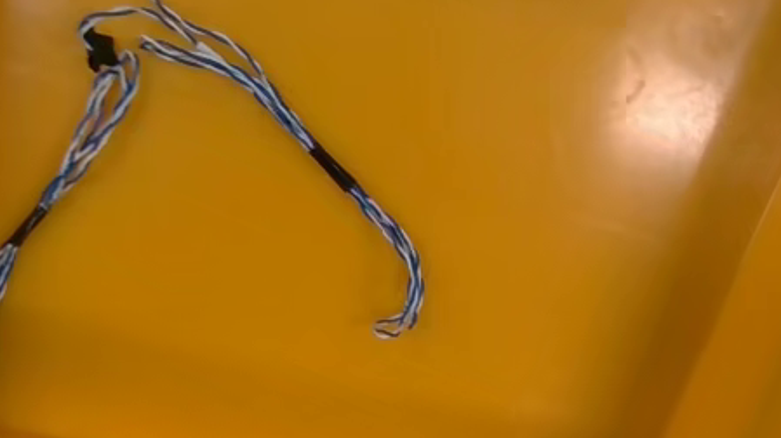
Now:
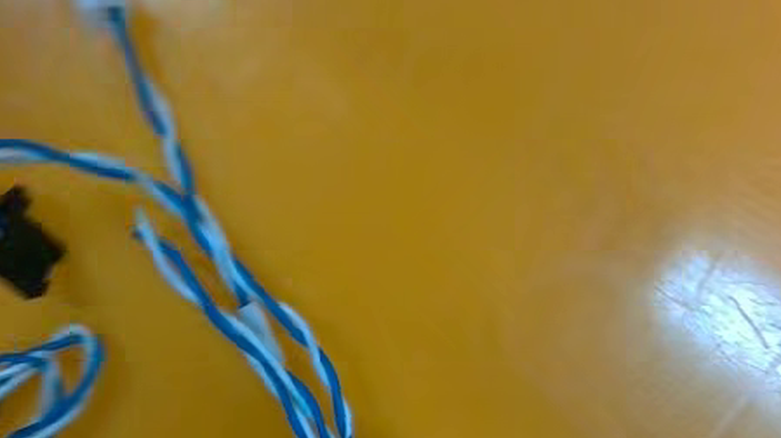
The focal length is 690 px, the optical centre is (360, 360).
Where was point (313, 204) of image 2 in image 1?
out of view
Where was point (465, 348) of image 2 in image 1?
[293, 12]
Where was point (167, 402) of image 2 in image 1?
[174, 80]
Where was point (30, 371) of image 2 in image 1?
[113, 77]
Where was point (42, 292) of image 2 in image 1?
[105, 45]
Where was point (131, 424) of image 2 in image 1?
[161, 97]
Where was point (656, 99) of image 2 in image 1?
out of view
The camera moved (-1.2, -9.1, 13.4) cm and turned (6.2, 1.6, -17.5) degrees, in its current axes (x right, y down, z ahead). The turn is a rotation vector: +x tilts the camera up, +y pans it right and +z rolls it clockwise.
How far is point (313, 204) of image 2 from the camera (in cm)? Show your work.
In image 1: out of view, so can't triangulate
Estimated depth ≈ 9.8 cm
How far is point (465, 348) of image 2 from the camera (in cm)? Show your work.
In image 1: (293, 12)
Lens distortion: small
Corrected for the turn = (293, 12) rotated by (-6.2, -1.6, 17.5) degrees = (369, 93)
Parallax in y = 93 - 348 = -255 px
Pixels from centre = 93 - 360 = -267 px
Depth = (focal length · move down - pixels from centre · move ahead) / parallax = (690 · (-9.1) - (-267) · 13.4) / (-255) = (-6279 - (-3577.8)) / (-255) = -2701.2 / (-255) = 10.6 cm
